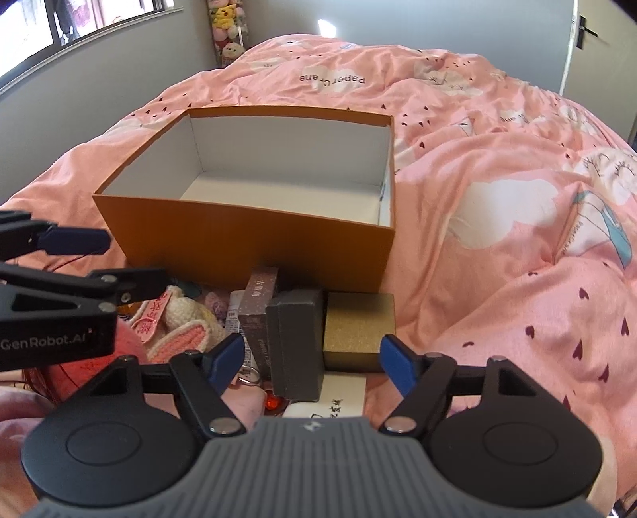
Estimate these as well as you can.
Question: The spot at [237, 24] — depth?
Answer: 164.7 centimeters.

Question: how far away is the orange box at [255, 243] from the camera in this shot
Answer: 24.9 centimeters.

